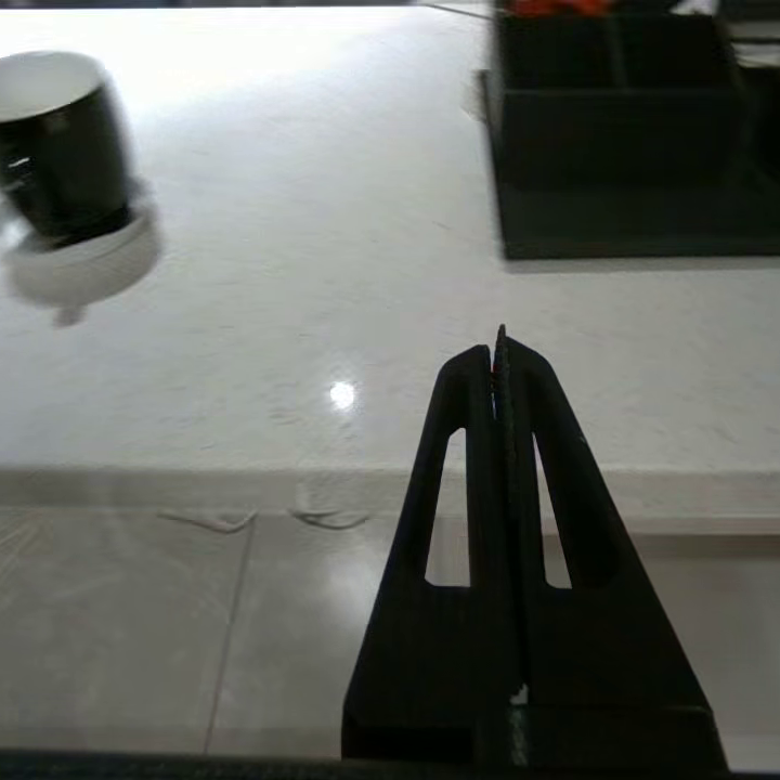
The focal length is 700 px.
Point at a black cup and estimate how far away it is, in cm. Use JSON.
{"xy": [27, 101], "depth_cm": 38.3}
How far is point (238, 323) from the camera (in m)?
0.392
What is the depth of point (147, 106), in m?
0.551
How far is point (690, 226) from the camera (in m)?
0.435
